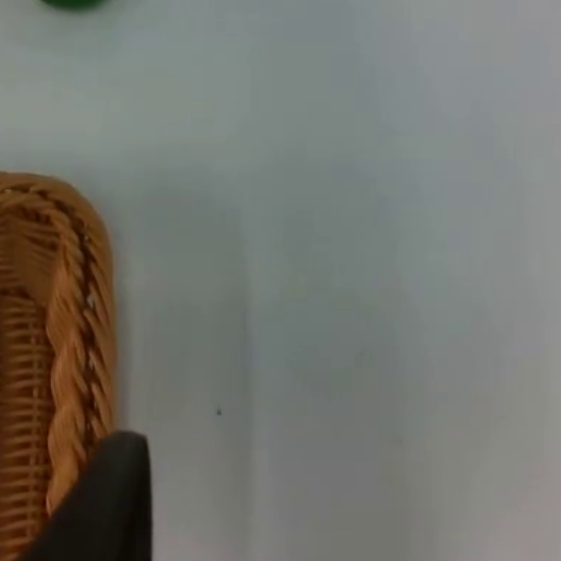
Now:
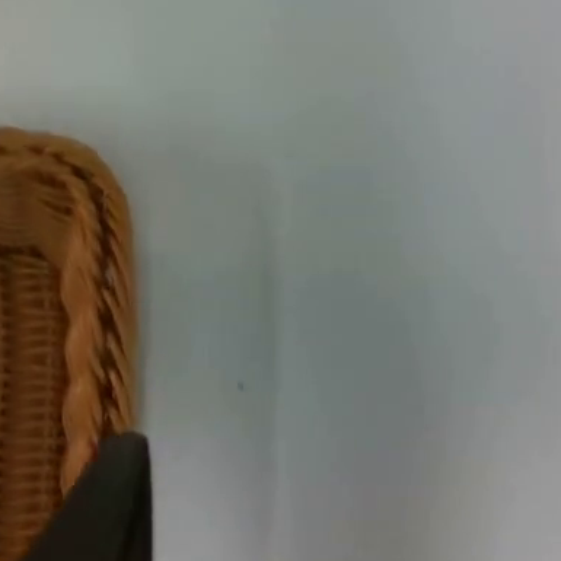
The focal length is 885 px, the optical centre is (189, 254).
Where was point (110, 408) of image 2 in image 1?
[92, 418]
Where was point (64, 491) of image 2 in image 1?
[51, 512]
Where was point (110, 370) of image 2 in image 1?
[92, 384]
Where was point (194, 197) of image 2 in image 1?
[166, 241]
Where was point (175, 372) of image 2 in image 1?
[153, 401]
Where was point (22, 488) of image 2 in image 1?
[9, 515]
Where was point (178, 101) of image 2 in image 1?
[149, 157]
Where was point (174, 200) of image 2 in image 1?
[148, 244]
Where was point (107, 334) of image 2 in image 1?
[88, 351]
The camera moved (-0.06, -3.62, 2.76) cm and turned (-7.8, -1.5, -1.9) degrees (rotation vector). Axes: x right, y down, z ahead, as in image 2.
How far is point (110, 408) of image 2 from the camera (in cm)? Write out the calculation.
Same point in image 1: (92, 418)
Lens distortion: small
With the camera's turn undone = (92, 418) rotated by (7.8, 1.5, 1.9) degrees = (113, 293)
Parallax in y = 293 − 408 = -115 px
Pixels from centre = 293 − 254 = 39 px
Depth = (focal length × move down − pixels from centre × move ahead) / parallax = (885 × (-3.62) − 39 × 2.76) / (-115) = (-3203.7 − 107.64) / (-115) = -3311.34 / (-115) = 28.8 cm
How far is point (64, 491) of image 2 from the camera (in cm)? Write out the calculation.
Same point in image 1: (51, 512)
Lens distortion: small
With the camera's turn undone = (51, 512) rotated by (7.8, 1.5, 1.9) degrees = (72, 381)
Parallax in y = 381 − 491 = -110 px
Pixels from centre = 381 − 254 = 127 px
Depth = (focal length × move down − pixels from centre × move ahead) / parallax = (885 × (-3.62) − 127 × 2.76) / (-110) = (-3203.7 − 350.52) / (-110) = -3554.22 / (-110) = 32.3 cm
